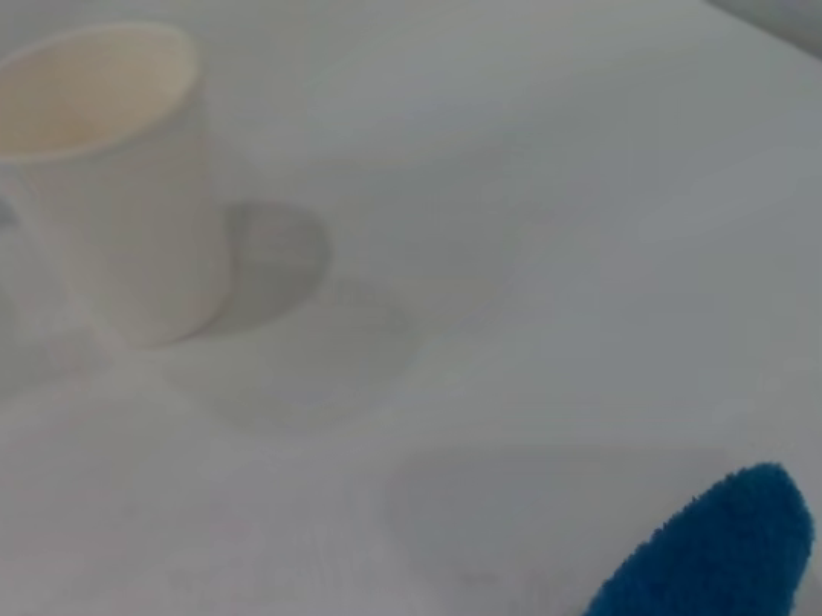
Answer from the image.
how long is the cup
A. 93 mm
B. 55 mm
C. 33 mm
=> A.
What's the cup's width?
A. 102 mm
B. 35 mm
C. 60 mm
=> C.
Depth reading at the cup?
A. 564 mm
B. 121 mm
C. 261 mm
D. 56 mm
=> C.
